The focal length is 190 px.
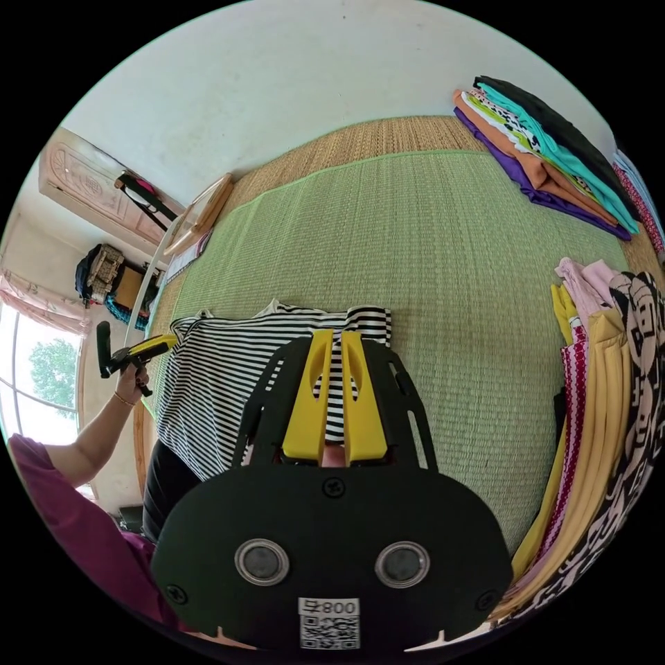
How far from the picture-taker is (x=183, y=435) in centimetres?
36.7

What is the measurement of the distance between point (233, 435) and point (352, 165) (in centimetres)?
63.9

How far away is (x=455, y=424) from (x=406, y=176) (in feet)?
1.431

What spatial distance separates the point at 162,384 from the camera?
0.485 meters

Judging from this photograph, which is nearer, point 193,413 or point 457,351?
point 457,351

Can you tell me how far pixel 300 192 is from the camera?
0.411 metres

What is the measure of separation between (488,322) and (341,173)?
447 mm

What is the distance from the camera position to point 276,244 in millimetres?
392

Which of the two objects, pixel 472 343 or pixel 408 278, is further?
pixel 408 278

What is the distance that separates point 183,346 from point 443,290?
2.008 ft

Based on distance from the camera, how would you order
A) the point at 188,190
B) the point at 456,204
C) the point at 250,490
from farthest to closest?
the point at 188,190 > the point at 456,204 > the point at 250,490

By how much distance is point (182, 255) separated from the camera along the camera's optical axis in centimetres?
66.2

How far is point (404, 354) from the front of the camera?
22.7 centimetres

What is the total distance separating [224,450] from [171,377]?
0.324m

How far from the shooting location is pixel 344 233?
12.60 inches

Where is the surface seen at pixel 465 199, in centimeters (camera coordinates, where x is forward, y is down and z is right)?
(23.7, -23.7, 22.5)

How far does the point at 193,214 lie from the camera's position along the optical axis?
0.660m

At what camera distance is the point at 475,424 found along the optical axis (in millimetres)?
170

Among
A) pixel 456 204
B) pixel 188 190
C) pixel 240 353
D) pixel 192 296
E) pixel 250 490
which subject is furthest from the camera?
pixel 188 190

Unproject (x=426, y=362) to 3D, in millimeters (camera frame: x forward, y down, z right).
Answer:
(214, 31, 108)

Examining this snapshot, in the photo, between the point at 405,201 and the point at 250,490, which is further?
the point at 405,201

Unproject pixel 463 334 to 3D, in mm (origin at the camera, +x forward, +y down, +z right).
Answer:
(203, -3, 154)

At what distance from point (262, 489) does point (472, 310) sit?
10.28 inches
